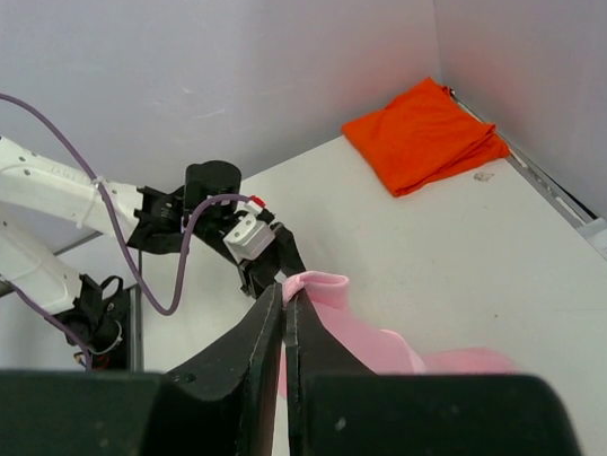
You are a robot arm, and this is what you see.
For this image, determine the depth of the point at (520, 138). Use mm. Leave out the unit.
764

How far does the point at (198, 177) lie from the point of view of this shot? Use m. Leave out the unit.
0.559

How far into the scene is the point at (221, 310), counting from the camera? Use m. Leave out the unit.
0.748

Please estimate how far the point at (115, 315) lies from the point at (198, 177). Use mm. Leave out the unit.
392

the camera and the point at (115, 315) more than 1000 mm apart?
No.

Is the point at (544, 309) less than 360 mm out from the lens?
No.

